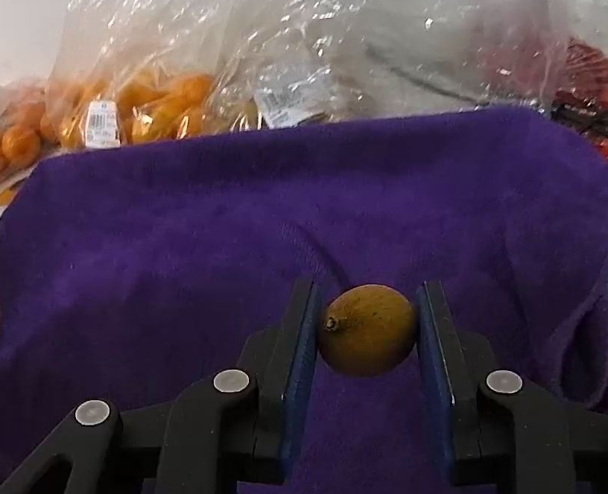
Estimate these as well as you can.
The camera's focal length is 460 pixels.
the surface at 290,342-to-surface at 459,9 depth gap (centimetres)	10.4
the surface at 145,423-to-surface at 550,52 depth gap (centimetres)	13.5
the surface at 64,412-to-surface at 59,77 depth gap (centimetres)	16.1
